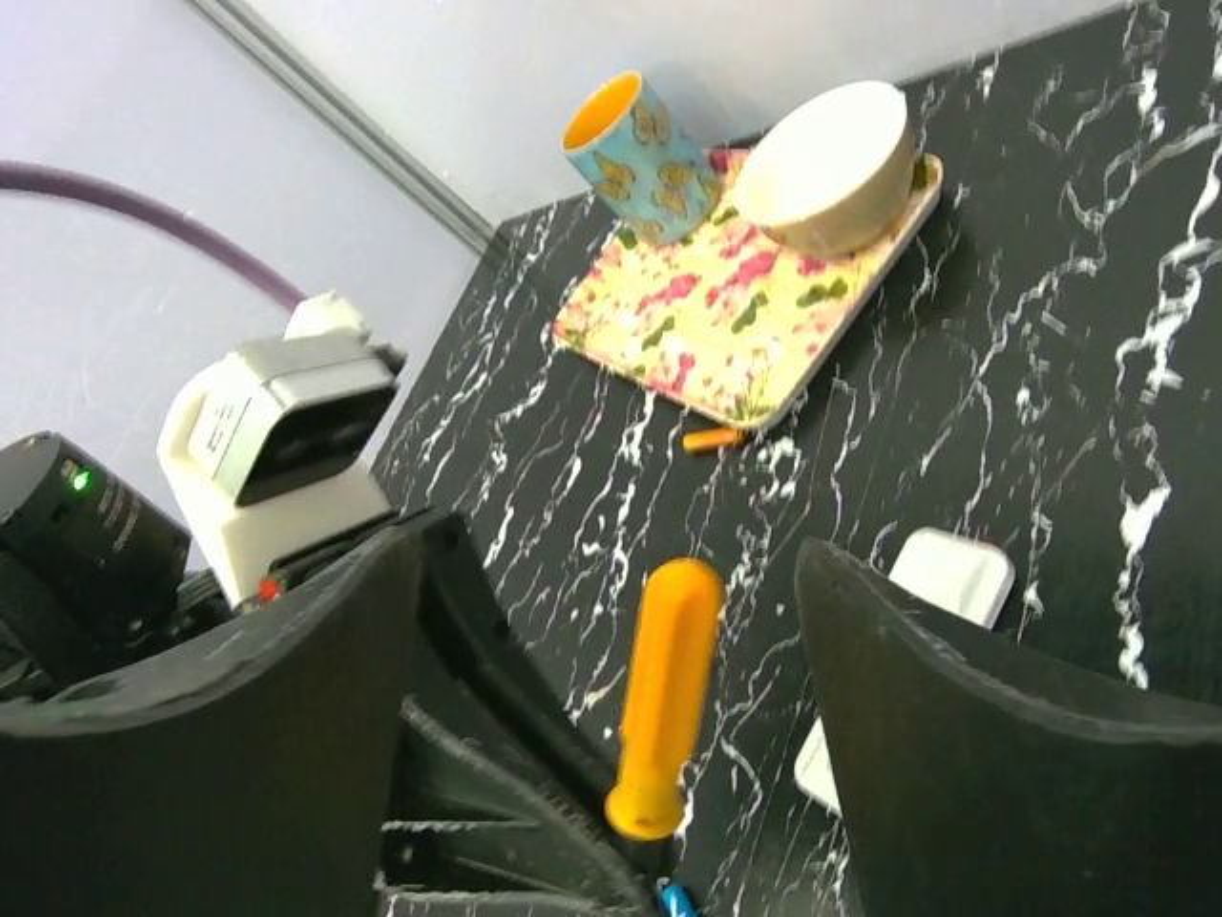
Input: Estimate the distance that separates the orange-handled screwdriver near (684, 597) and the white remote control near (961, 574). [cm] Answer in JSON.
Output: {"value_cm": 21.3}
